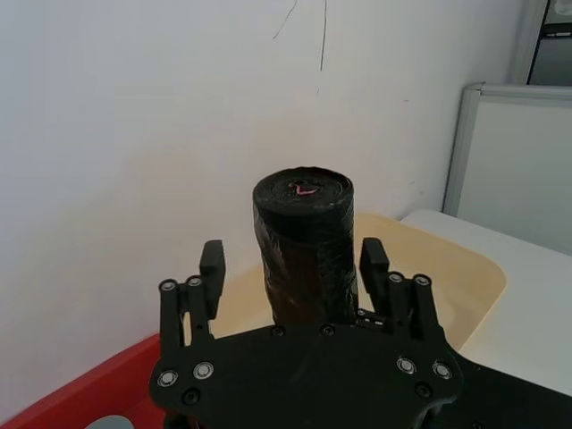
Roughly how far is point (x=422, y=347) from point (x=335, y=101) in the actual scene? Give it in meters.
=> 0.412 m
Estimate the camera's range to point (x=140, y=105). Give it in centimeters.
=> 30.4 cm or so.
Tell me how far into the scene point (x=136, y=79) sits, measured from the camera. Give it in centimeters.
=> 29.3 cm, roughly.
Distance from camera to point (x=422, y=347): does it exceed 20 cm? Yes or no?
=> no
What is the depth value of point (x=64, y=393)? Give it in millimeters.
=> 339 mm.
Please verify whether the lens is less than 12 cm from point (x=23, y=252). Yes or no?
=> no
